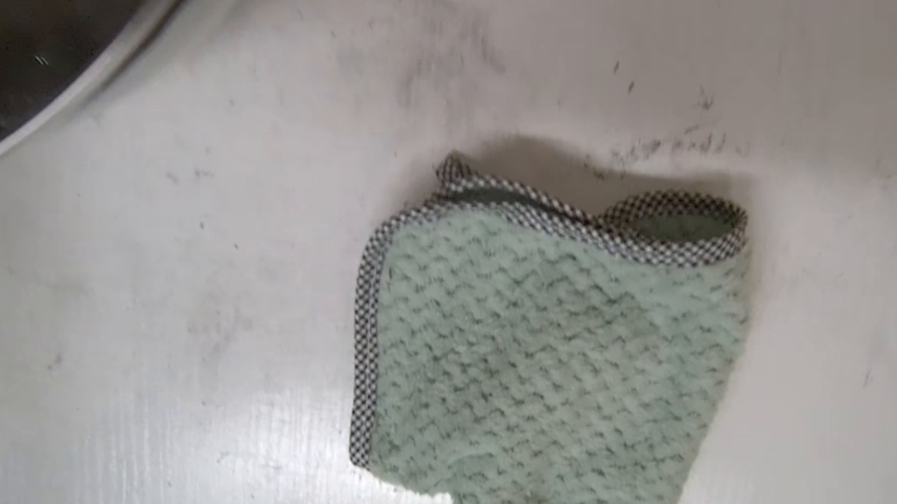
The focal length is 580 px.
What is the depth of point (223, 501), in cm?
25.9
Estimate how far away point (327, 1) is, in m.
0.223
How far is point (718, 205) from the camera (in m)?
0.215
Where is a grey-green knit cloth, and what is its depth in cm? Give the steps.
Location: (545, 326)
Opposite edges: (357, 295), (721, 394)
Size in the image = √((721 − 357)² + (394 − 295)²) = 377 px
Actual size ≈ 14.9 cm
Distance from the camera = focal length × actual size ÷ size in the image = 580 × 14.9 ÷ 377 = 22.9 cm
